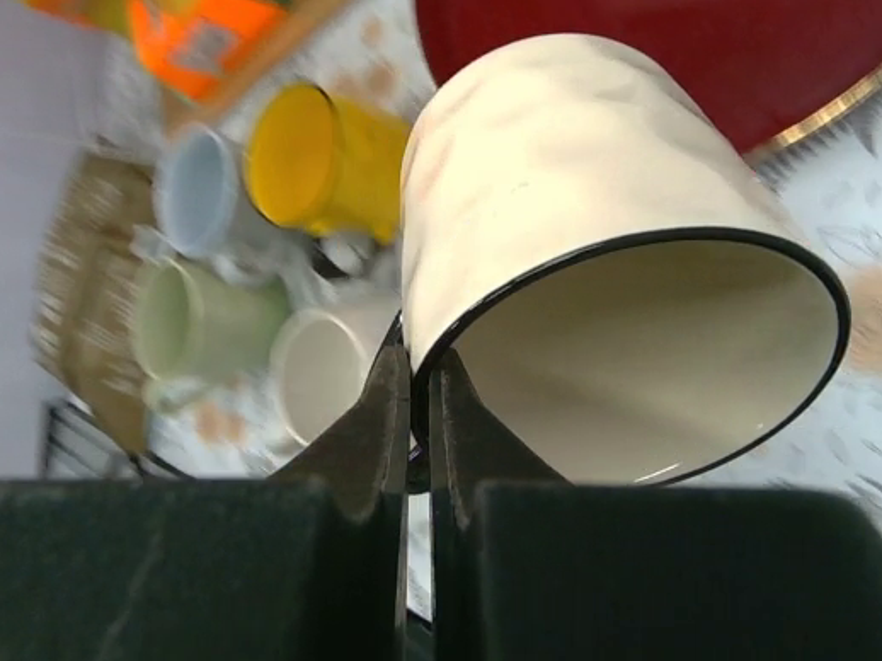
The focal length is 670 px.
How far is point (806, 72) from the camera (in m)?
0.299
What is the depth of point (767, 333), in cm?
15.1
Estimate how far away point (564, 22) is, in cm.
37.9
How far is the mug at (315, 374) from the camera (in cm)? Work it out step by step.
Actual size: about 8.4 cm
Edge pixels: (289, 431), (349, 300)
Size in the image = sqrt((349 - 289)^2 + (431 - 300)^2) = 144 px
Depth = focal length * actual size / size in the image = 670 * 8.4 / 144 = 39.1 cm
